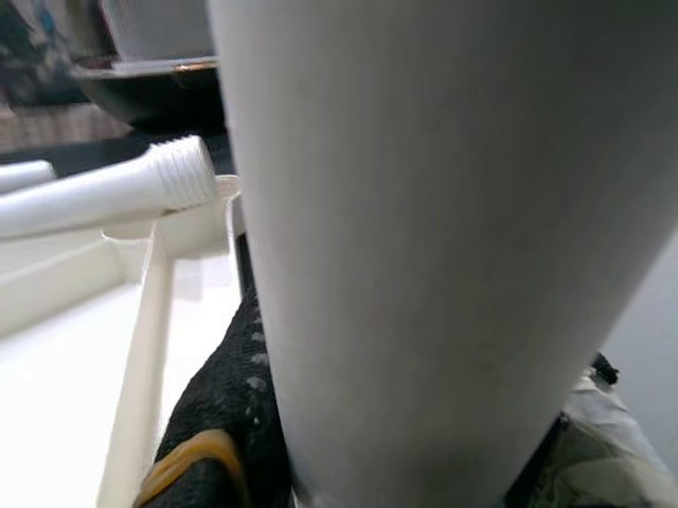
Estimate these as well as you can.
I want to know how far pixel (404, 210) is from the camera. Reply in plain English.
Pixel (404, 210) appears at a camera distance of 4.4 centimetres.
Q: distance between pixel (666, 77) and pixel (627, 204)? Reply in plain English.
The 3D distance between pixel (666, 77) and pixel (627, 204) comes to 1.2 centimetres.
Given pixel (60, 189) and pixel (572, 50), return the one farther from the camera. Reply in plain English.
Of pixel (60, 189) and pixel (572, 50), the camera is farther from pixel (60, 189).
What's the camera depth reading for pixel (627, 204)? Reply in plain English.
From the viewpoint of this photo, pixel (627, 204) is 4.3 centimetres away.
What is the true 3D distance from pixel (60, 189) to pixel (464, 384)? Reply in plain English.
Between pixel (60, 189) and pixel (464, 384), the distance is 21.5 centimetres.
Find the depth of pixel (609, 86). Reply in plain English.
As far as I can tell, pixel (609, 86) is 3.7 centimetres from the camera.
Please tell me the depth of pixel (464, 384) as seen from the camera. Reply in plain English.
From where the picture was taken, pixel (464, 384) is about 5.5 centimetres away.
